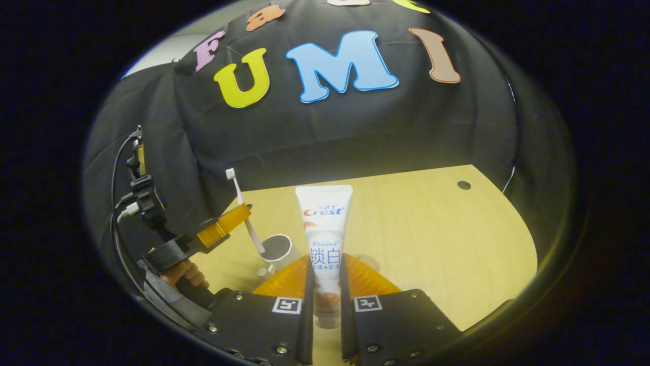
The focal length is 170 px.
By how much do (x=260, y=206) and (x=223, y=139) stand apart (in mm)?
460

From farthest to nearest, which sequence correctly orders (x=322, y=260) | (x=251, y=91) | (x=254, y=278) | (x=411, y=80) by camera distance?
(x=251, y=91) → (x=411, y=80) → (x=254, y=278) → (x=322, y=260)

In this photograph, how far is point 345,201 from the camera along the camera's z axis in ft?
0.364

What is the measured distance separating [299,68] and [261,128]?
1.092ft

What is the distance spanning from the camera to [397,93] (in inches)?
16.27

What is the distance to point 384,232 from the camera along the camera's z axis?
379mm

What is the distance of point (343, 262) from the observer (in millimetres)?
123

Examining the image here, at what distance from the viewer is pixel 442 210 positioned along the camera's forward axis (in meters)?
0.371

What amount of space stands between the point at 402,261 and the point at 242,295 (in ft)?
1.081

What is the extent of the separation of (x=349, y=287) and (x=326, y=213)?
6.0cm

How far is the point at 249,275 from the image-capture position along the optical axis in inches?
12.97

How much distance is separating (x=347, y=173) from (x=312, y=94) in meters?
0.388

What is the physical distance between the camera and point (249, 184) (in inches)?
32.87

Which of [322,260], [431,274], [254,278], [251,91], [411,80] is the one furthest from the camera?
[251,91]

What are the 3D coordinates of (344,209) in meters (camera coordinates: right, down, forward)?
(0.013, 0.017, 0.111)

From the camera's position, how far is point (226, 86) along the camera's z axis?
1.716ft

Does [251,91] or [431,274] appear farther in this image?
[251,91]

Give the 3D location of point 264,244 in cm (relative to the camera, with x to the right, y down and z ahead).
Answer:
(-12.6, 13.3, 30.4)

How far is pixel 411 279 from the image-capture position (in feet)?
0.797

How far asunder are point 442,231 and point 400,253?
0.427 ft

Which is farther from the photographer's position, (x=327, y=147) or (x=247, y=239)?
(x=327, y=147)

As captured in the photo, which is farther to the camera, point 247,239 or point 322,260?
point 247,239

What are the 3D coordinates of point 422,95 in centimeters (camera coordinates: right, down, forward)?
(32.1, -34.7, 38.4)
